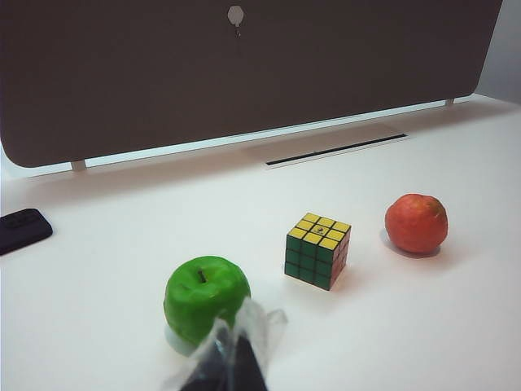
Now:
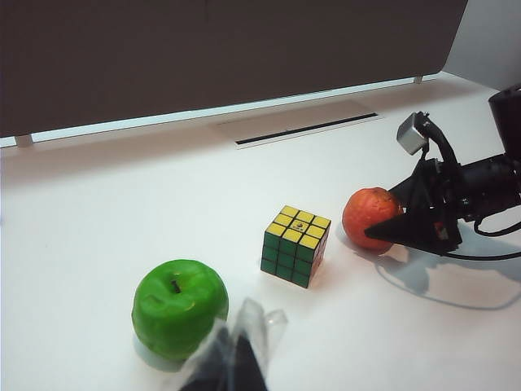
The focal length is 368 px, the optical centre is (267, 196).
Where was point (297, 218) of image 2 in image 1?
[318, 224]
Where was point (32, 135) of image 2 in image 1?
[86, 161]
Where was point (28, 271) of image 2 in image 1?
[77, 272]
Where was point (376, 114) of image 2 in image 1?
[405, 135]
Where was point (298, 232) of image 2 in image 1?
[318, 235]
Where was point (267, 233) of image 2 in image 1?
[289, 236]
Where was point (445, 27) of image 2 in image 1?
[474, 50]
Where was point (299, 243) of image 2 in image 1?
[319, 244]
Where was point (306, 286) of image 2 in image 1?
[328, 288]
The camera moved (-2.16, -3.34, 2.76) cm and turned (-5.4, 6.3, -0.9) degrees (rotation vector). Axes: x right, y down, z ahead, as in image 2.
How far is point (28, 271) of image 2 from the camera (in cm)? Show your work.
Same point in image 1: (77, 272)
Lens distortion: small
Without the rotation = (77, 272) rotated by (5.4, -6.3, 0.9) degrees = (25, 237)
Disparity in y = 237 − 271 = -34 px
Pixels from centre = 237 − 196 = 41 px
Depth = (focal length × move down − pixels from centre × move ahead) / disparity = (368 × (-3.34) − 41 × 2.76) / (-34) = (-1229.12 − 113.16) / (-34) = -1342.28 / (-34) = 39.5 cm
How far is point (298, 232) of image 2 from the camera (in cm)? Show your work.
Same point in image 1: (318, 235)
Lens distortion: small
Without the rotation = (318, 235) rotated by (5.4, -6.3, 0.9) degrees = (277, 200)
Disparity in y = 200 − 232 = -32 px
Pixels from centre = 200 − 196 = 4 px
Depth = (focal length × move down − pixels from centre × move ahead) / disparity = (368 × (-3.34) − 4 × 2.76) / (-32) = (-1229.12 − 11.04) / (-32) = -1240.16 / (-32) = 38.8 cm
